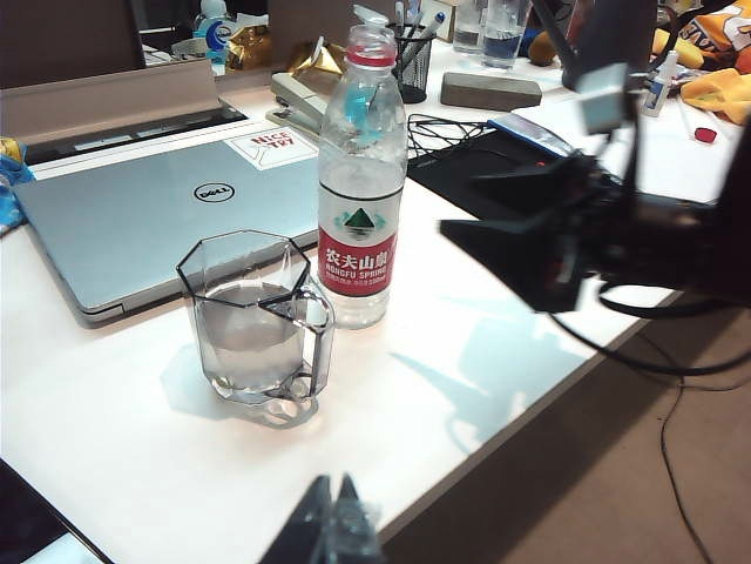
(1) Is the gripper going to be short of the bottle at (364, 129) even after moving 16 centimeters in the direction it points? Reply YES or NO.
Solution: YES.
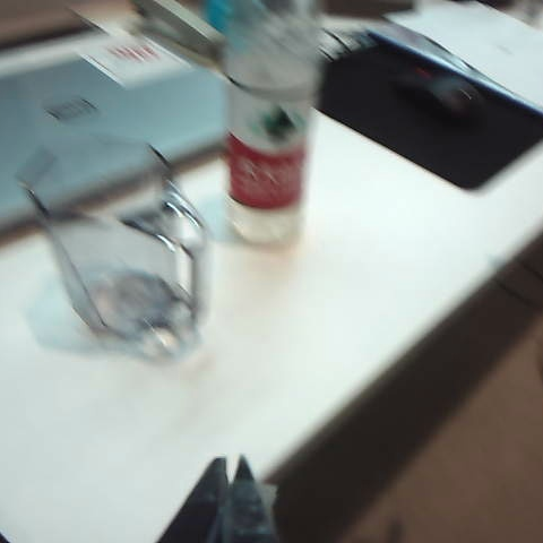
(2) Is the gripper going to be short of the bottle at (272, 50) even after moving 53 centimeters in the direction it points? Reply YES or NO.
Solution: NO.
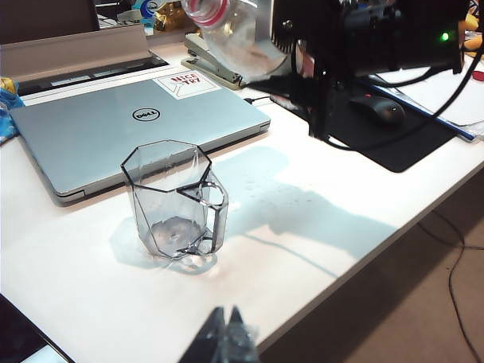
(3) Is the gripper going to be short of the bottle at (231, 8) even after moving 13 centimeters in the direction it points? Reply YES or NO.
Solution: YES.
